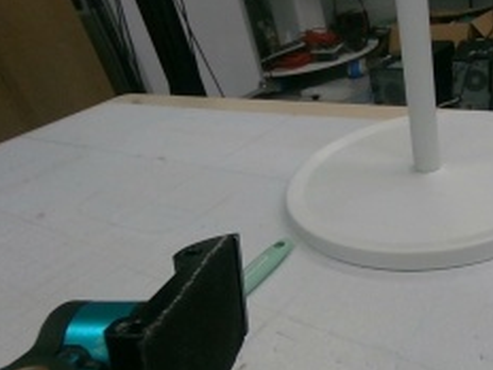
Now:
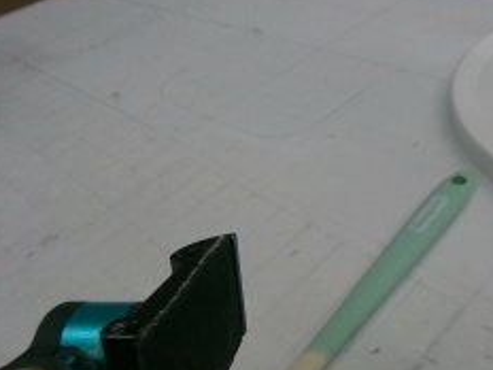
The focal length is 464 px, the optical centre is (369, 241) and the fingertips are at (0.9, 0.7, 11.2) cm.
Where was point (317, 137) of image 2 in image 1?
[191, 228]
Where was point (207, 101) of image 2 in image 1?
[113, 212]
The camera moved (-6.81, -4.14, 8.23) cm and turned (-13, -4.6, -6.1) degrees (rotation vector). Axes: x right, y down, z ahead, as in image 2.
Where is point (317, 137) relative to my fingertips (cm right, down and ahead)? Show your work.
In image 1: (191, 228)
Lens distortion: small
Without the rotation = (191, 228) rotated by (13, 4.6, 6.1) degrees = (235, 105)
Shift in x = 235 - 317 = -82 px
Pixels from centre = 235 - 369 = -134 px
Depth = (focal length * move right - pixels from centre * move ahead) / shift = (464 * (-6.81) - (-134) * 8.23) / (-82) = (-3159.84 - (-1102.82)) / (-82) = -2057.02 / (-82) = 25.1 cm
Right of the camera = (x - centre x) * depth / focal length = (317 - 369) * 25.1 / 464 = -2.8 cm
Down from the camera = (y - centre y) * depth / focal length = (137 - 241) * 25.1 / 464 = -5.6 cm
Offset = (right, down, depth) - fingertips = (-2.8, -5.6, 25.1) - (0.9, 0.7, 11.2) = (-3.7, -6.3, 13.9) cm
Would the fingertips close on that exact spot? no
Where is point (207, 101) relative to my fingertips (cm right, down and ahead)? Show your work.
In image 1: (113, 212)
Lens distortion: small
Without the rotation = (113, 212) rotated by (13, 4.6, 6.1) degrees = (159, 81)
Shift in x = 159 - 207 = -48 px
Pixels from centre = 159 - 369 = -210 px
Depth = (focal length * move right - pixels from centre * move ahead) / shift = (464 * (-6.81) - (-210) * 8.23) / (-48) = (-3159.84 - (-1728.3)) / (-48) = -1431.54 / (-48) = 29.8 cm
Right of the camera = (x - centre x) * depth / focal length = (207 - 369) * 29.8 / 464 = -10.4 cm
Down from the camera = (y - centre y) * depth / focal length = (101 - 241) * 29.8 / 464 = -9.0 cm
Offset = (right, down, depth) - fingertips = (-10.4, -9.0, 29.8) - (0.9, 0.7, 11.2) = (-11.3, -9.7, 18.6) cm
Would the fingertips close on that exact spot? no
